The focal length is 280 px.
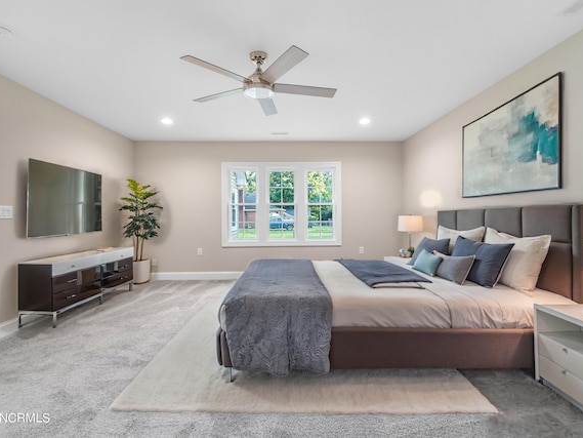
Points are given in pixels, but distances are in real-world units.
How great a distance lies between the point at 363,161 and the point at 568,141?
125 inches

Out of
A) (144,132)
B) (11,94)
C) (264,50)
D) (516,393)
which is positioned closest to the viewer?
(516,393)

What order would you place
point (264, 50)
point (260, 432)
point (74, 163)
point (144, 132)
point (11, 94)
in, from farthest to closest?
1. point (144, 132)
2. point (74, 163)
3. point (11, 94)
4. point (264, 50)
5. point (260, 432)

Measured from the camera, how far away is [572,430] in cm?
158

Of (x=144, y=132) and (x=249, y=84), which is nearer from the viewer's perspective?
(x=249, y=84)

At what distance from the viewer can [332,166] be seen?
17.3 feet

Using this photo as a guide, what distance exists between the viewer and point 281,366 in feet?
6.32

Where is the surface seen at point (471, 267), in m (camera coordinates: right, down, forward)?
(1.64, 0.44, 2.56)

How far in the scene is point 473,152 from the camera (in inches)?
130

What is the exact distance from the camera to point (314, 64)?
2.59 meters

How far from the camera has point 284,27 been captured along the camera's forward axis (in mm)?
2087

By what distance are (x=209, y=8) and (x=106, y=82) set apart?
5.72 ft

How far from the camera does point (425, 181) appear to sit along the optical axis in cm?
447

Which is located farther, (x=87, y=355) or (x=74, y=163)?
(x=74, y=163)

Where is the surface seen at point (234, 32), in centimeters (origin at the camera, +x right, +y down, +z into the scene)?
(-45, -145, 213)

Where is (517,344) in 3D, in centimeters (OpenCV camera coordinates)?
(163, 90, 203)

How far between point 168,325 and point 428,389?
8.44 ft

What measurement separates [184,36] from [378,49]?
162cm

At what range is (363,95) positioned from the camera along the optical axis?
10.9 feet

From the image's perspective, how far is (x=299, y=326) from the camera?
1958 millimetres

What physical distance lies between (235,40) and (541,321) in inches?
122

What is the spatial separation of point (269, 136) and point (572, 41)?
12.3 ft

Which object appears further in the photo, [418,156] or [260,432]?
[418,156]
